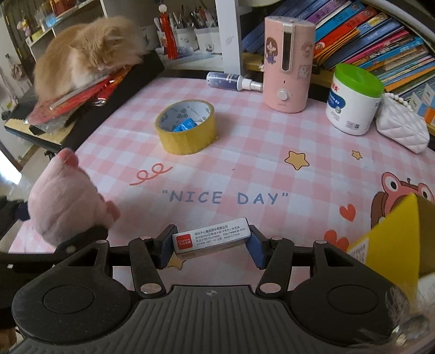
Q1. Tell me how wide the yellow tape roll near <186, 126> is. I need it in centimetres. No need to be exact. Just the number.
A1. 8

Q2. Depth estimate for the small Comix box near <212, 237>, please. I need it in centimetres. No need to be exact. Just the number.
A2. 12

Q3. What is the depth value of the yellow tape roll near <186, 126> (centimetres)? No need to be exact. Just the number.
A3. 27

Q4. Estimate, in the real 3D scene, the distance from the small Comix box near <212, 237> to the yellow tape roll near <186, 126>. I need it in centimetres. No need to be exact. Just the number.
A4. 19

